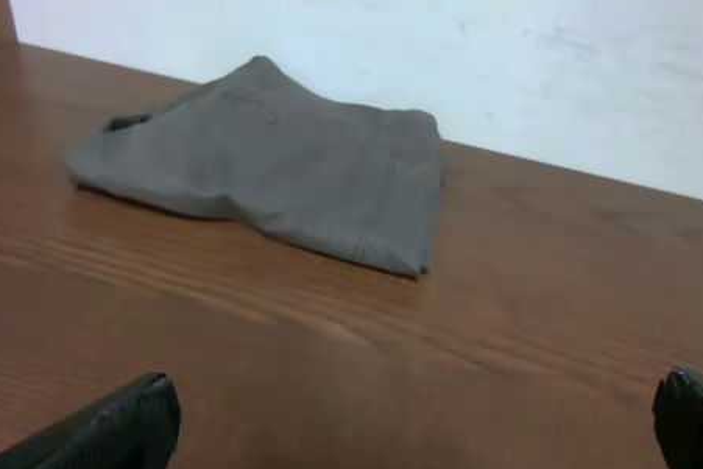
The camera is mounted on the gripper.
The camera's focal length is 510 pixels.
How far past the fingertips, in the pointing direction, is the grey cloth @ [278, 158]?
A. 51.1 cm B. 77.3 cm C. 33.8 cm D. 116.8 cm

C.

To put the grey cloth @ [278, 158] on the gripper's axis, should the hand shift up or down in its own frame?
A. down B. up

A.

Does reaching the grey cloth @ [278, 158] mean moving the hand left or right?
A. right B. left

B.

